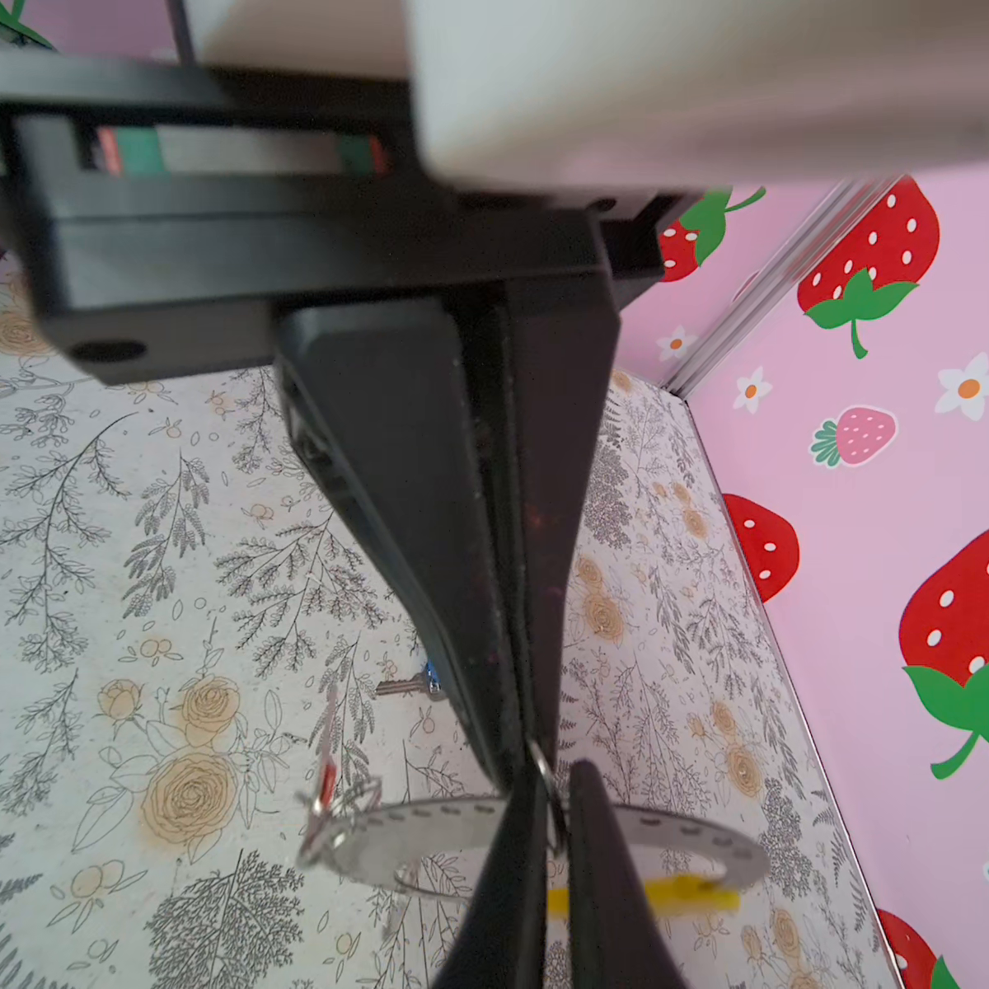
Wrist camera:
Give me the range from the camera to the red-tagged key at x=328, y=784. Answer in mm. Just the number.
295
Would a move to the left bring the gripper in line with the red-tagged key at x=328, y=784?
yes
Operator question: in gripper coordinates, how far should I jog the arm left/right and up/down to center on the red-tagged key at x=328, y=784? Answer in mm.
119 left and 180 down
